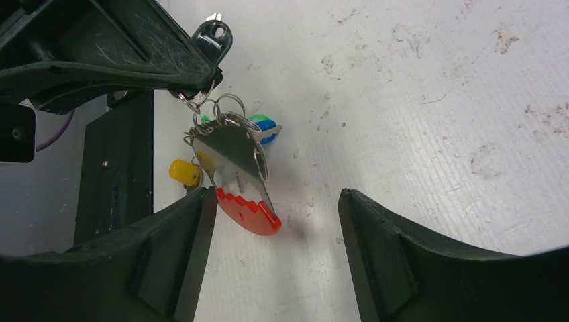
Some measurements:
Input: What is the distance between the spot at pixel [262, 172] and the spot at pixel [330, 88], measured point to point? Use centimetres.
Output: 13.2
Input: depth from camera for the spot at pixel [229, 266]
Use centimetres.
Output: 25.2
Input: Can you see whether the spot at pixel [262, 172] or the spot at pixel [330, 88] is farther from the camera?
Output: spot at pixel [330, 88]
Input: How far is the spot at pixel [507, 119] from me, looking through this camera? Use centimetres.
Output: 19.1
